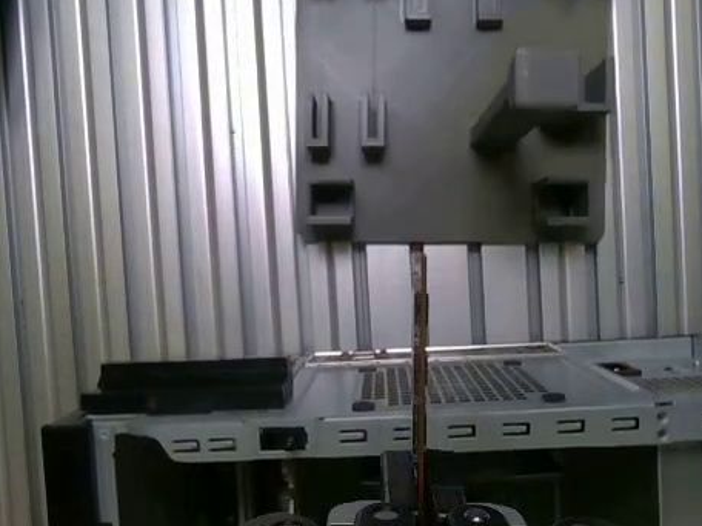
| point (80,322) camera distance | 42 centimeters |
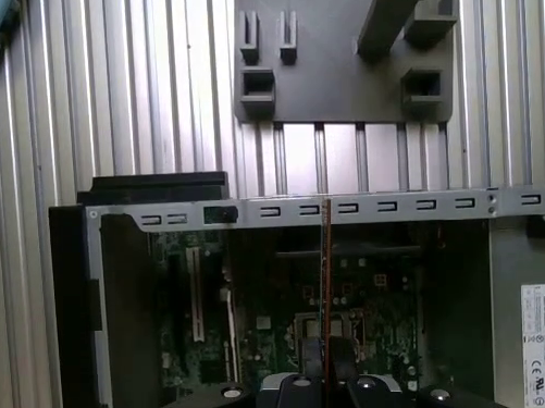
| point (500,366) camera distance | 25 centimeters |
